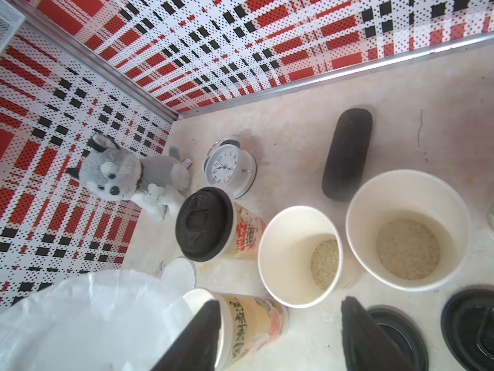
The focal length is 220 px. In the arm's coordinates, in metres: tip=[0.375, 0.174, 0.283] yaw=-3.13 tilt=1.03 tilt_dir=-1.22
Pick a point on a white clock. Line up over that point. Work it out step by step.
White clock: at (228, 166)
Going straight down, the gripper lands at: (374, 315)
Error right in the picture ≈ -0.252 m
Error up in the picture ≈ 0.278 m
Picture right, in the arm's axes = (cos(yaw), sin(yaw)) = (cos(-3.13), sin(-3.13)) = (-1.000, -0.012)
Picture up, in the arm's axes = (-sin(yaw), cos(yaw)) = (0.012, -1.000)
Move = error right × picture right + error up × picture up = -0.252 × (-1.000, -0.012) + 0.278 × (0.012, -1.000) = (0.255, -0.275) m
Target = tip + move = (0.375, 0.174) + (0.255, -0.275) = (0.630, -0.101) m
Length of the move = √(0.255² + (-0.275)²) = 0.375 m
Lined up before moving (within 0.02 m)? 0.375 ≥ 0.02, so no
